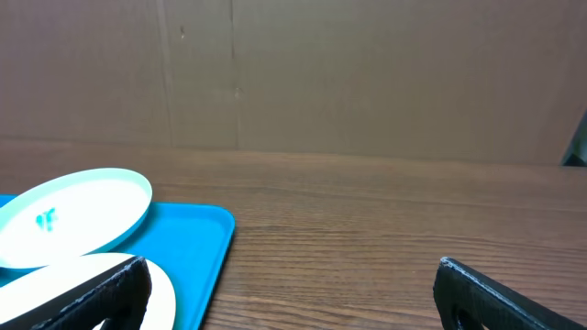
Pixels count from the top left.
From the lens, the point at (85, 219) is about 39.4 cm away.
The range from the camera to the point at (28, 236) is 36.2 cm.
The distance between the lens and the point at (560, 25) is 50.1 cm.
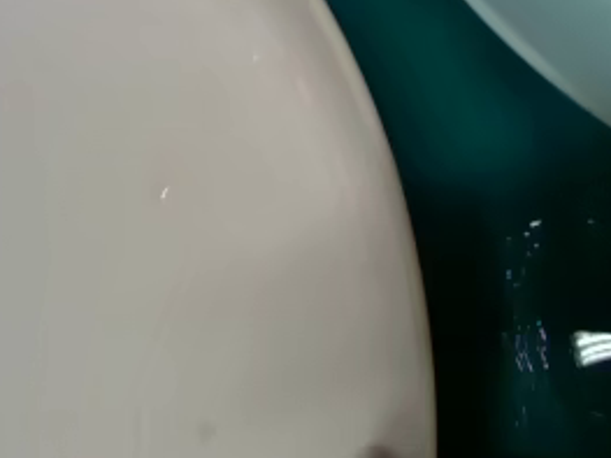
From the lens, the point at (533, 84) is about 10.1 cm away.
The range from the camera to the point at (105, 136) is 12.3 cm.
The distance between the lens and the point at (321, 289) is 10.4 cm.
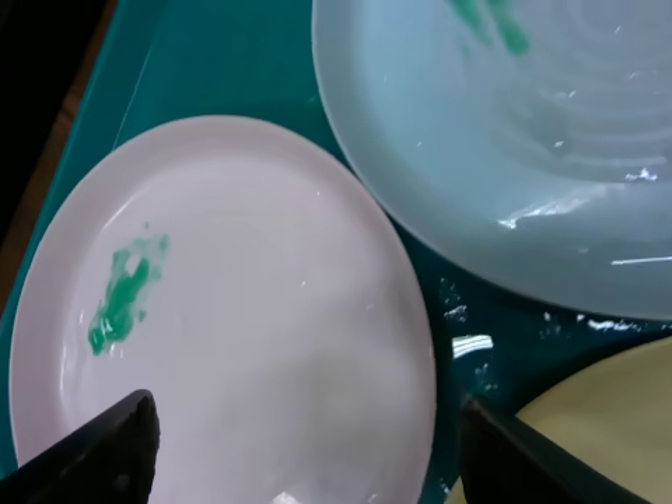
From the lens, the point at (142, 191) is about 19.0 cm away.
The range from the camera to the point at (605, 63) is 13.8 cm.
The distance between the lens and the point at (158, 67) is 21.3 cm.
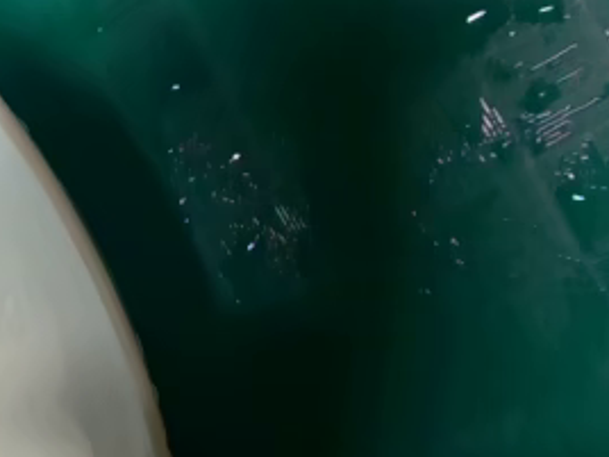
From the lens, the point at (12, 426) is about 9.7 cm away.
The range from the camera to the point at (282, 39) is 9.1 cm.
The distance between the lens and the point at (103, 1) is 9.2 cm.
